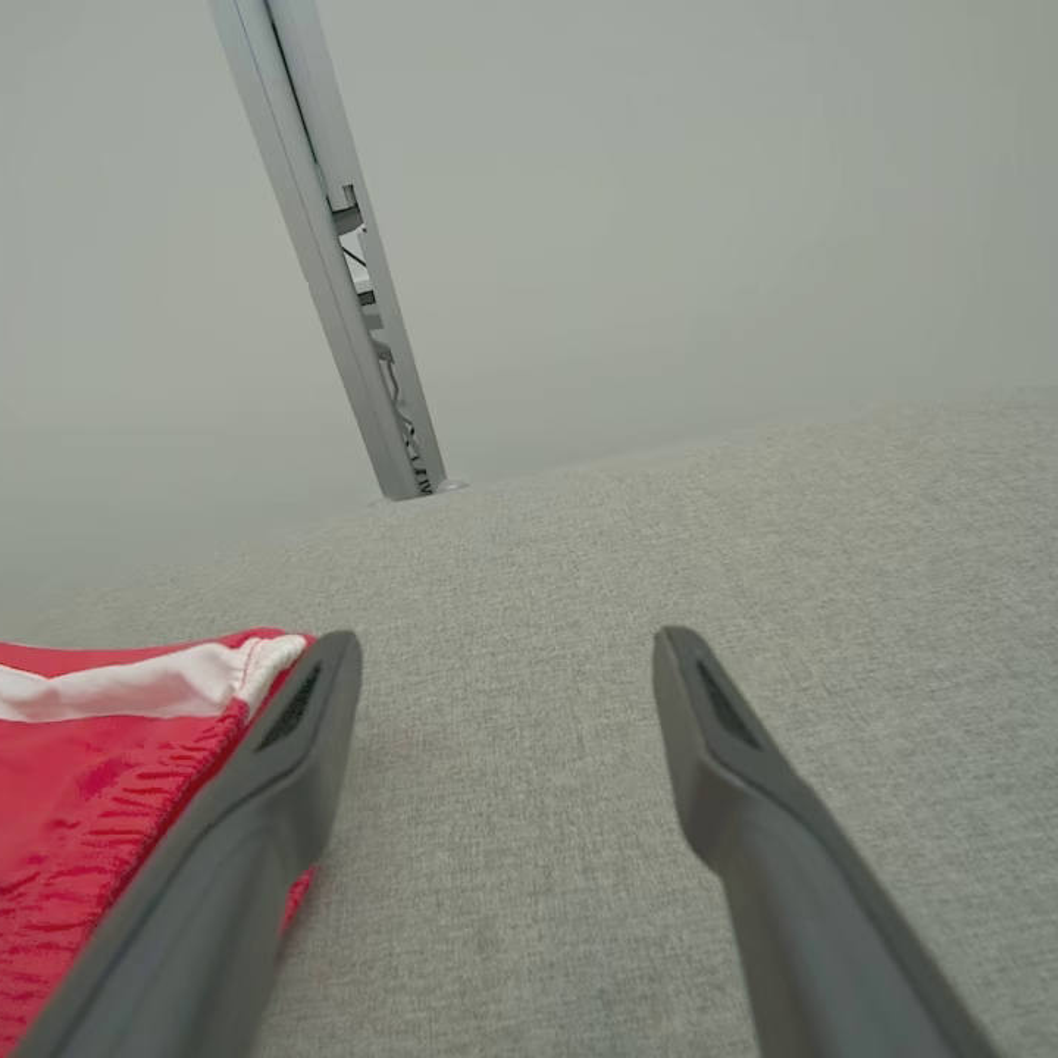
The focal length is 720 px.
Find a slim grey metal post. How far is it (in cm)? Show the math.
Pixel: (335, 250)
Edge pixels: (295, 255), (375, 231)
Apparent span = sqrt((375 - 295)**2 + (255 - 231)**2) = 84 px
Physical span ~ 6.8 cm
Depth = focal length * physical span / apparent span = 720 * 6.8 / 84 = 58.3 cm
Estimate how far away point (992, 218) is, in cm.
58.1
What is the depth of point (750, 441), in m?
0.391
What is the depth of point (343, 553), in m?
0.355
